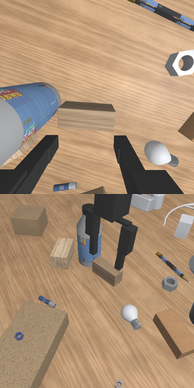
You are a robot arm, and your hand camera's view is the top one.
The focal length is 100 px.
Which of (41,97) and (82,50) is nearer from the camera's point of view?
(41,97)

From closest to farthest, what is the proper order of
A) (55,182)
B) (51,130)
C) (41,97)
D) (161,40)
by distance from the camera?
(41,97)
(161,40)
(51,130)
(55,182)

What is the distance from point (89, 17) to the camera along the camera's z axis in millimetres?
144

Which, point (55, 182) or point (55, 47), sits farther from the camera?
point (55, 182)

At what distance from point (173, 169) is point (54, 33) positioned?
31.5 cm

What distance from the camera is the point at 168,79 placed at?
6.41 inches

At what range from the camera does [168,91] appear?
0.167 meters

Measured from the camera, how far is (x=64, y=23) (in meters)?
0.146

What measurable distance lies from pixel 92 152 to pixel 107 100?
0.341 feet

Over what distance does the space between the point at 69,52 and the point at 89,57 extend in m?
0.030

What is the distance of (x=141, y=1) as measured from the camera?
13.2cm

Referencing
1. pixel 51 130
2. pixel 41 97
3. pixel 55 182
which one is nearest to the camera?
pixel 41 97

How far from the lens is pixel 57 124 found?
0.586ft

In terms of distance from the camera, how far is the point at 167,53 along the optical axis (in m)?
0.155

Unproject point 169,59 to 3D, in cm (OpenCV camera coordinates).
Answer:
(10.7, -5.5, 15.3)

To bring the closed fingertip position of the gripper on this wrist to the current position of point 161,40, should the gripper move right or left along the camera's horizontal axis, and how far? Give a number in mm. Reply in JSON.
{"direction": "right", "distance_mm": 105}

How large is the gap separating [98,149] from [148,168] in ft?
0.344

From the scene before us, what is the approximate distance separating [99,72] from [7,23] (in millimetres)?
146

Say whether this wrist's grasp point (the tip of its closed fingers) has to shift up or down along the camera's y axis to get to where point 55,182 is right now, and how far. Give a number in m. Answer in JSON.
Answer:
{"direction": "down", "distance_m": 0.120}

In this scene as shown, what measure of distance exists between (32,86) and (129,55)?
139 millimetres

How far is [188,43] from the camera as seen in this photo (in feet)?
0.497

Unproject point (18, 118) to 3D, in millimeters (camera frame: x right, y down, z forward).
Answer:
(-60, 16, 79)

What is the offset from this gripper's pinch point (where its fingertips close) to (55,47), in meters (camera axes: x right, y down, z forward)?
(-0.049, -0.122, 0.038)

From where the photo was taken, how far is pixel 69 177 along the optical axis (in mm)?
203

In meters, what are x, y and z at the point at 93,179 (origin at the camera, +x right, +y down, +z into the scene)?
(-0.007, 0.163, 0.204)

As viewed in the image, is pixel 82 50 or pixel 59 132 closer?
pixel 82 50

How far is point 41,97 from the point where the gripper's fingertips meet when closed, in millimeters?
71
